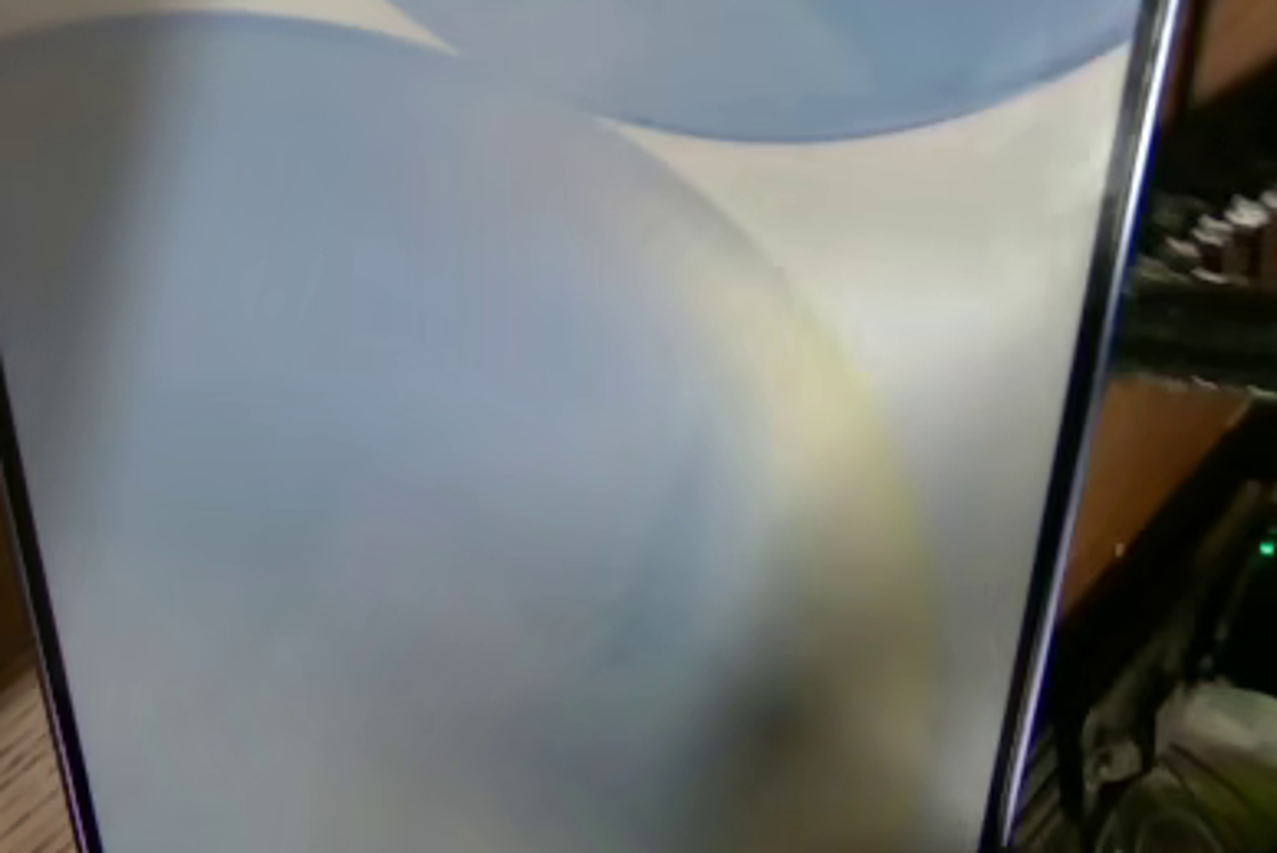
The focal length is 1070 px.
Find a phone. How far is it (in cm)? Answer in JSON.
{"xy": [544, 278], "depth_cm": 6.7}
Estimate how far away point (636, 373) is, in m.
0.070
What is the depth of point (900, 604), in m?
0.076
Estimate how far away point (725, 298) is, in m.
0.068
